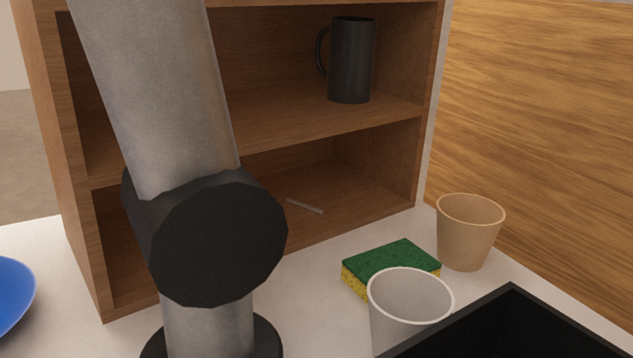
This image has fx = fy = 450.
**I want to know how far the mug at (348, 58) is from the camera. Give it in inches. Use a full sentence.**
From the viewpoint of this photo, the mug at (348, 58) is 24.3 in away.

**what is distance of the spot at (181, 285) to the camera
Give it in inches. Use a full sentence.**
From where the picture was taken, the spot at (181, 285) is about 11.7 in away.

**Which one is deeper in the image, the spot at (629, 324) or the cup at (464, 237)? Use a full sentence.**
Of the cup at (464, 237) and the spot at (629, 324), the more remote from the camera is the spot at (629, 324).

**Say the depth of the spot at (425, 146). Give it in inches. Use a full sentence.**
Along the camera's viewing axis, the spot at (425, 146) is 129.6 in out.

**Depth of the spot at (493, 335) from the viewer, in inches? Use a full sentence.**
The distance from the camera to the spot at (493, 335) is 17.2 in.

